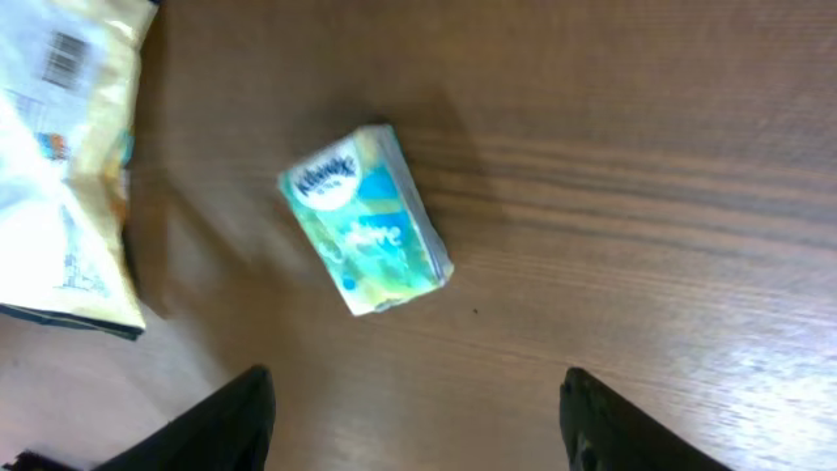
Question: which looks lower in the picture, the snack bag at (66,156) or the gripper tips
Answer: The gripper tips

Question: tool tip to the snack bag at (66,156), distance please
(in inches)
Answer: Around 9.3 in

